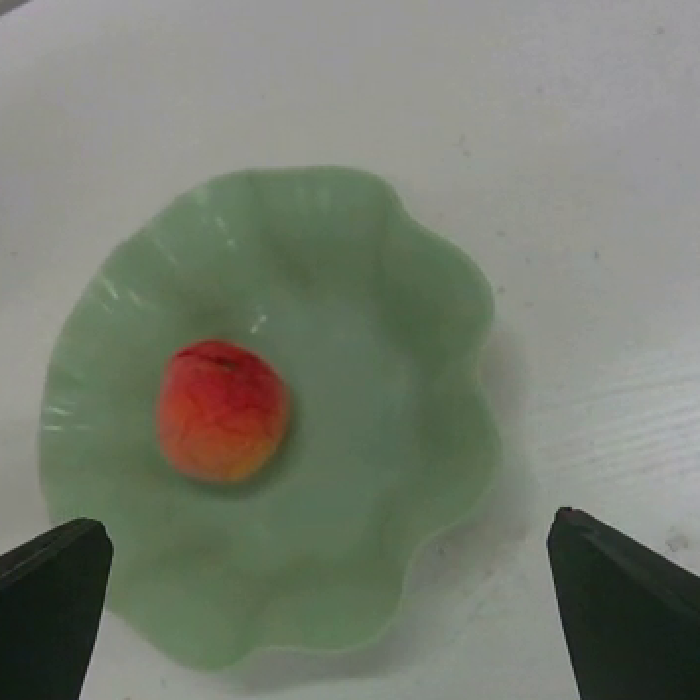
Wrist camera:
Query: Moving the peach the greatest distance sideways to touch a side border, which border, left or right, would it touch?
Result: right
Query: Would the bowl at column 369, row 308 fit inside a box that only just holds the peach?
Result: no
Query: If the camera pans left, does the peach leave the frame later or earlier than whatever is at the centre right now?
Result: later
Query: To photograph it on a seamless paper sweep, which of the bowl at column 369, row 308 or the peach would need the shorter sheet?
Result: the peach
